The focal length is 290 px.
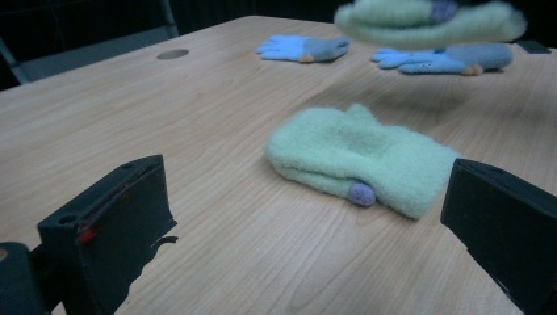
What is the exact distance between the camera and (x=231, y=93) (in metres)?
0.307

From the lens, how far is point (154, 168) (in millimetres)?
82

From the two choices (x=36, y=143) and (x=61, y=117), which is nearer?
(x=36, y=143)

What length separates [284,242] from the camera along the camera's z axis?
0.151 metres

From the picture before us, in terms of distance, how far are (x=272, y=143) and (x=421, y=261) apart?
10.6 centimetres

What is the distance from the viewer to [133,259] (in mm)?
72

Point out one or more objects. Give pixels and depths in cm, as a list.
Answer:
- pale green mitten (360, 158): 17.2 cm

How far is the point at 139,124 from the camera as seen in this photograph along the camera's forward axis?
27.0cm

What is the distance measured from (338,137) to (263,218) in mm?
72

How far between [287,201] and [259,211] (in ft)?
0.060

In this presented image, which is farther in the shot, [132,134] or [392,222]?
[132,134]

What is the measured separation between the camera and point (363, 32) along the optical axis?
20.0 cm

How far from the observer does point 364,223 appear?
0.157 metres

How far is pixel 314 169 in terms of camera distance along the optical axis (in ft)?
0.575

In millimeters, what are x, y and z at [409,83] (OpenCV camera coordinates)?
(135, -75, 289)

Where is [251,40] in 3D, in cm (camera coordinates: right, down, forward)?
(-4.2, -19.3, 46.8)

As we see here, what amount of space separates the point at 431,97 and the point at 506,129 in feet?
0.216

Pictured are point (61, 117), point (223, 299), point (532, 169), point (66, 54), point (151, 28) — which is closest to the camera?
point (223, 299)
